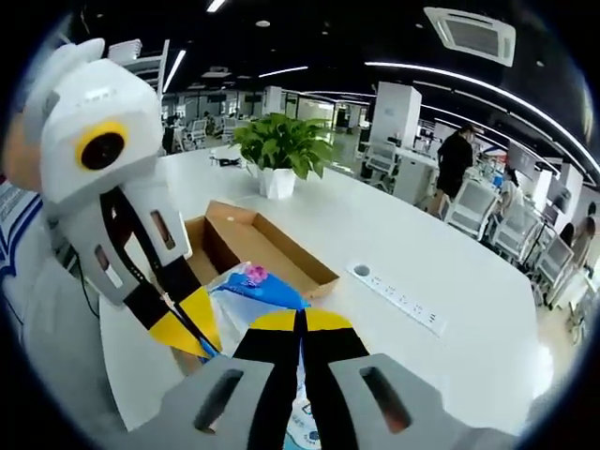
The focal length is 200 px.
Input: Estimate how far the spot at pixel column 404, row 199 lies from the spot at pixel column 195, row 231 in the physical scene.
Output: 10.3 feet
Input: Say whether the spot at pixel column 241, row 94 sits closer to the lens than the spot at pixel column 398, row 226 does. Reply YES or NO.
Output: NO
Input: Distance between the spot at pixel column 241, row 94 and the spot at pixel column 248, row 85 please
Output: 1.3 feet
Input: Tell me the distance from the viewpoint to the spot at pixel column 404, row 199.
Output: 9.4 feet
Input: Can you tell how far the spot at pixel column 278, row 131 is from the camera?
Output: 2.0 feet
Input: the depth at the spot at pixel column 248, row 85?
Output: 17.6 feet
